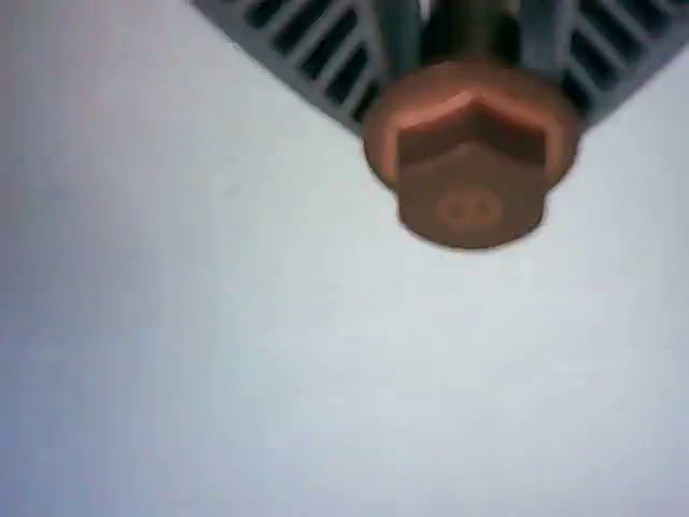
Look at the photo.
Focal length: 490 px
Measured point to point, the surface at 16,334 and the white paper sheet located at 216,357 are 112 mm apart.
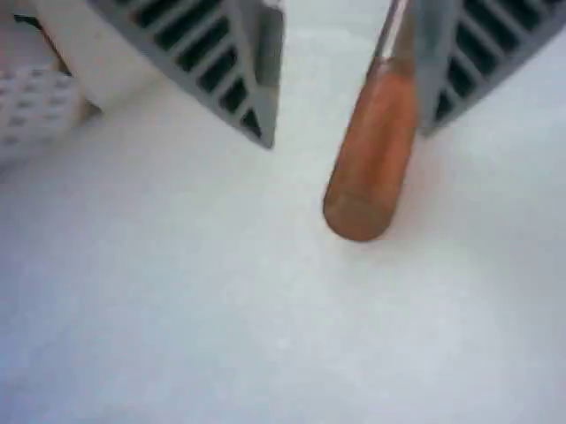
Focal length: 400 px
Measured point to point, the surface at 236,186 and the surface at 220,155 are 15 mm apart.
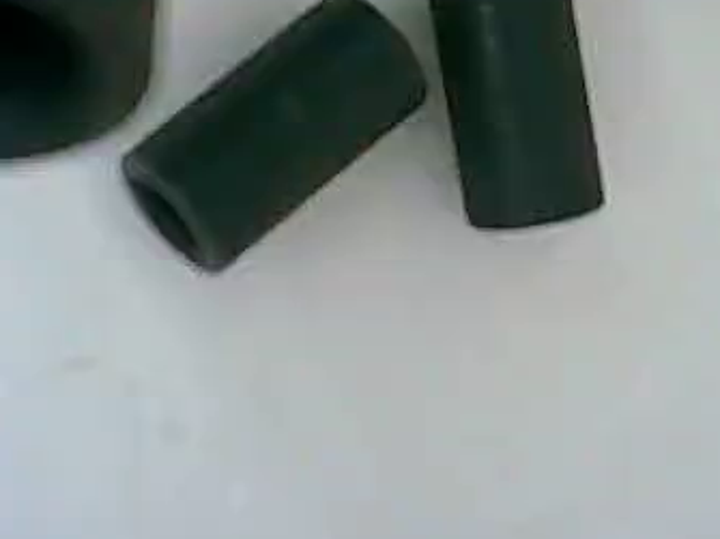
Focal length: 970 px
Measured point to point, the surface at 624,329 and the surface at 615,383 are 14 mm apart.
